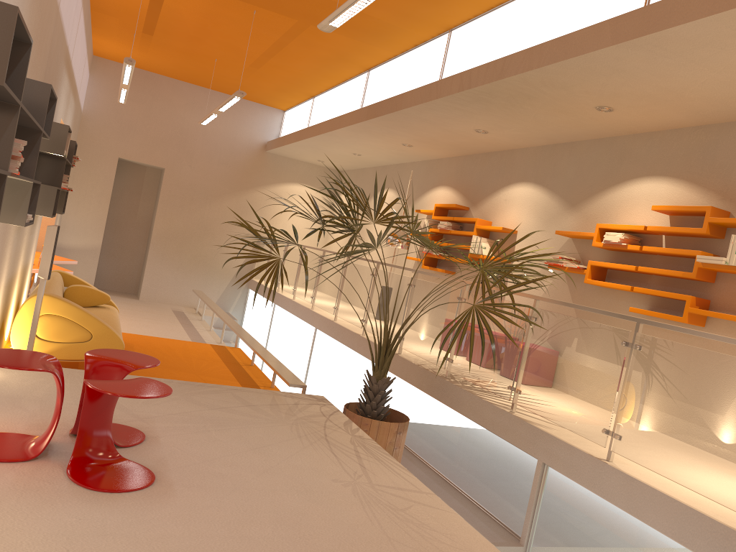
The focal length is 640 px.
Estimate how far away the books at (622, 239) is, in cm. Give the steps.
Edges: (603, 236), (640, 240)
Physical size ≈ 33.9 cm
Apparent size = sqrt((640 - 603)^2 + (240 - 236)^2) = 37 px
Depth = focal length * physical size / apparent size = 640 * 33.9 / 37 = 586.4 cm
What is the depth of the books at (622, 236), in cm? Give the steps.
Edges: (603, 237), (640, 238)
Physical size ≈ 33.1 cm
Apparent size = sqrt((640 - 603)^2 + (238 - 237)^2) = 37 px
Depth = focal length * physical size / apparent size = 640 * 33.1 / 37 = 572.5 cm
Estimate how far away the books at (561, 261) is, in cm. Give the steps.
Edges: (547, 262), (578, 263)
Physical size ≈ 31.9 cm
Apparent size = sqrt((578 - 547)^2 + (263 - 262)^2) = 31 px
Depth = focal length * physical size / apparent size = 640 * 31.9 / 31 = 658.6 cm
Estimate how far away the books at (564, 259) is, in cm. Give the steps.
Edges: (552, 257), (579, 259)
Physical size ≈ 28.0 cm
Apparent size = sqrt((579 - 552)^2 + (259 - 257)^2) = 27 px
Depth = focal length * physical size / apparent size = 640 * 28.0 / 27 = 663.7 cm
